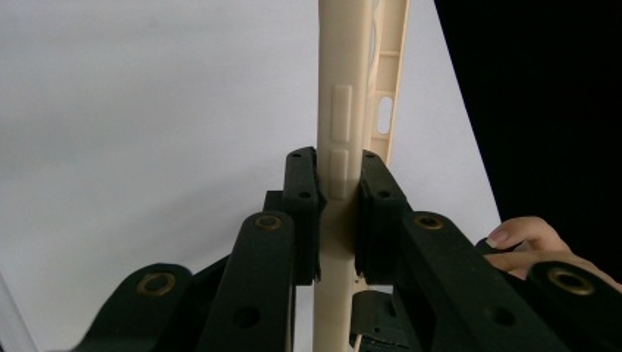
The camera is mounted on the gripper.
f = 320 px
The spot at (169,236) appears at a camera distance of 208 millimetres.
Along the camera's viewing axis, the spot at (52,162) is 174 millimetres out.
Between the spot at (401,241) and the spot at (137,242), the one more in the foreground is the spot at (401,241).
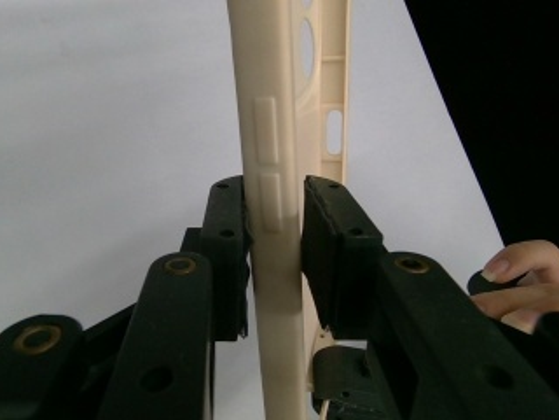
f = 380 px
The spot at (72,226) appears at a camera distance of 205 millimetres.
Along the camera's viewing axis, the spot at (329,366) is 196 millimetres out.
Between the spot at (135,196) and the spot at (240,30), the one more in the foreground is the spot at (240,30).
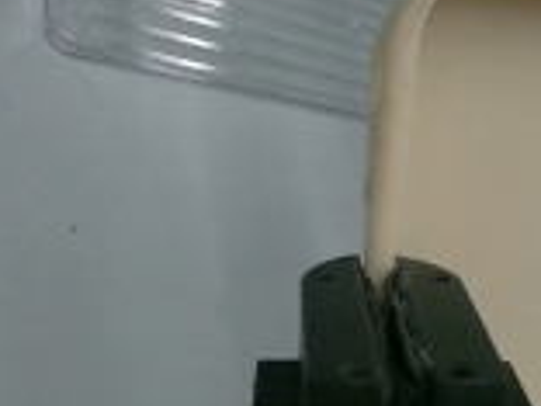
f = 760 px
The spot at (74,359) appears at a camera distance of 192 millimetres.
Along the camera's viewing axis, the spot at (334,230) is 258 millimetres out.
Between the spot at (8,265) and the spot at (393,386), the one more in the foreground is the spot at (393,386).
